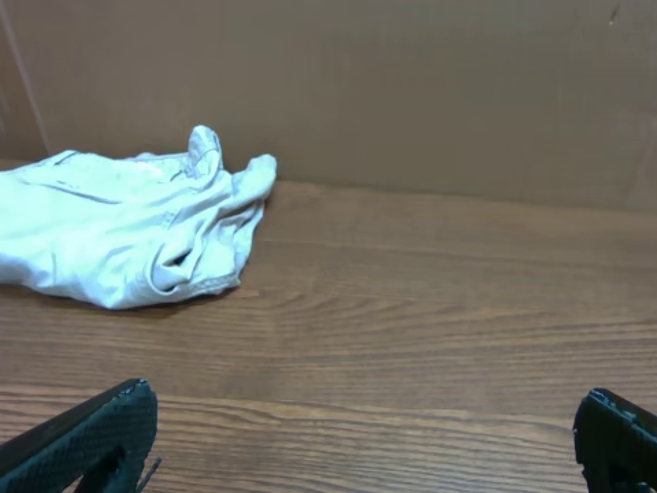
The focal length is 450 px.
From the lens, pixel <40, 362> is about 33.1 cm away.
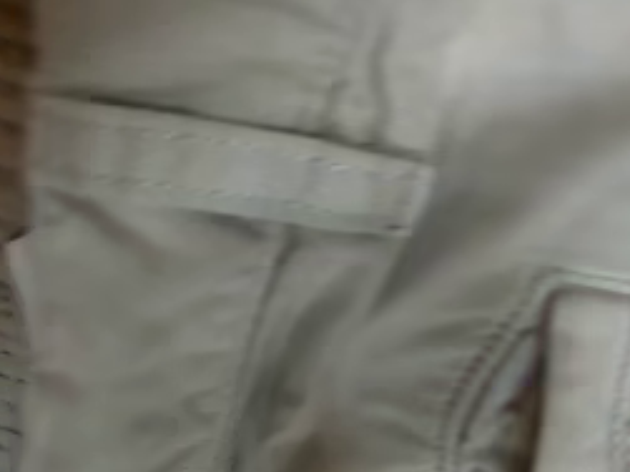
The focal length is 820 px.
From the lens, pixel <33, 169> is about 14.2 cm away.
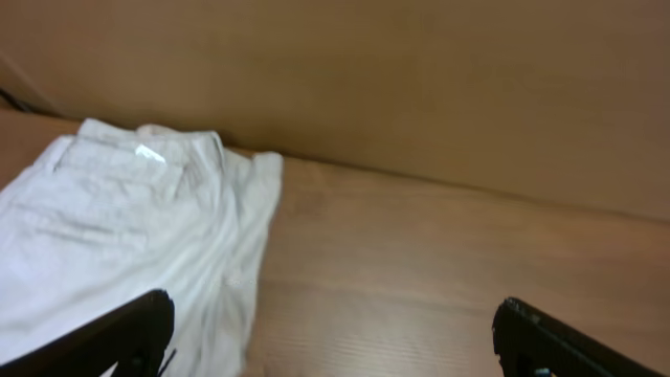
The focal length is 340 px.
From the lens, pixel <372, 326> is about 37.9 cm away.
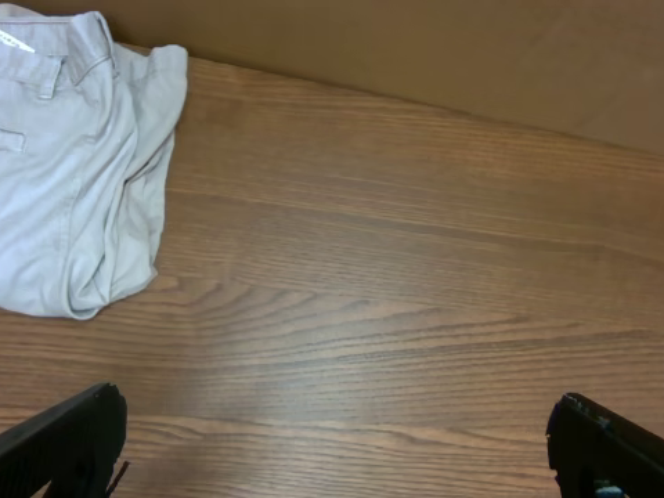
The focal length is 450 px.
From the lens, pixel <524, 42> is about 44.8 cm away.
